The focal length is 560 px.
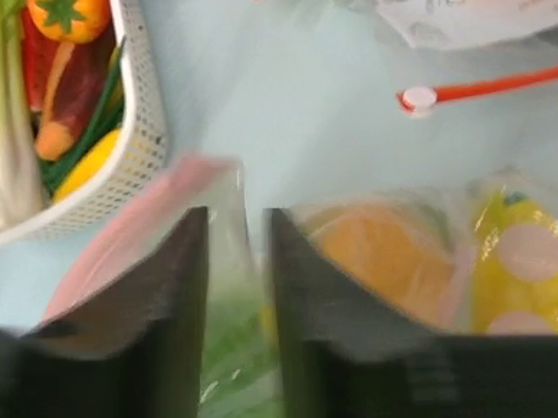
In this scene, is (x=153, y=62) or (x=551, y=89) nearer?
(x=551, y=89)

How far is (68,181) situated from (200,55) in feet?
0.627

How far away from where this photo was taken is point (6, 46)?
1.846 ft

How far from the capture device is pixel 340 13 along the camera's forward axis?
0.526 m

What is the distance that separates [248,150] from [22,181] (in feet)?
0.726

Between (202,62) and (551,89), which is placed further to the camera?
(202,62)

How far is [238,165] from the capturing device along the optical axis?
0.520 m

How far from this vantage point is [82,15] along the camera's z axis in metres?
0.510

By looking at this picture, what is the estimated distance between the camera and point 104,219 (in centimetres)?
55.2

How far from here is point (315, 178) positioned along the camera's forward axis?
0.486 metres

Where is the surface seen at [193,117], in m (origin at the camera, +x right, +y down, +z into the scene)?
(-0.088, -0.097, 0.556)

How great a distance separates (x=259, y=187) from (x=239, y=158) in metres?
0.038

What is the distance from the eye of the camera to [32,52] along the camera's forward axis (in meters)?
0.584

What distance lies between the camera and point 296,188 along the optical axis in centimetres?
49.0

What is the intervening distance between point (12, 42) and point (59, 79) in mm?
85

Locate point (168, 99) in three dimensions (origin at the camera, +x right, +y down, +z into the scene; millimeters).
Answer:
(-117, -118, 574)

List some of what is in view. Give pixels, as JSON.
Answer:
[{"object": "orange-yellow fruit", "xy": [383, 260]}]
